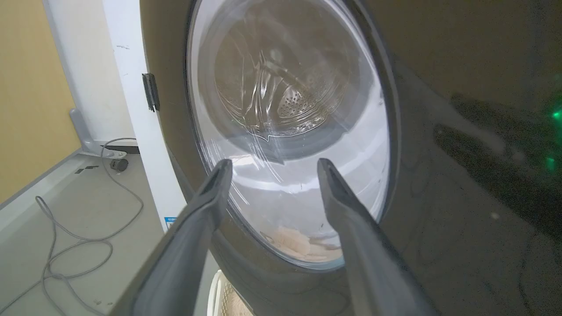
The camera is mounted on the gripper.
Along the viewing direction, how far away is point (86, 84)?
Approximately 85.3 cm.
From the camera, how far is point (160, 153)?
Approximately 44.7 cm.
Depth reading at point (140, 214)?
Approximately 72.5 cm.
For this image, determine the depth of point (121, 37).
Approximately 33.3 cm.
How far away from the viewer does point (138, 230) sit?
Approximately 67.4 cm.
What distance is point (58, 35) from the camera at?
Approximately 74.5 cm.
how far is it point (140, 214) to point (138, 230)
Approximately 6.8 cm.
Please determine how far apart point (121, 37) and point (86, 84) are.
Approximately 75.4 cm.
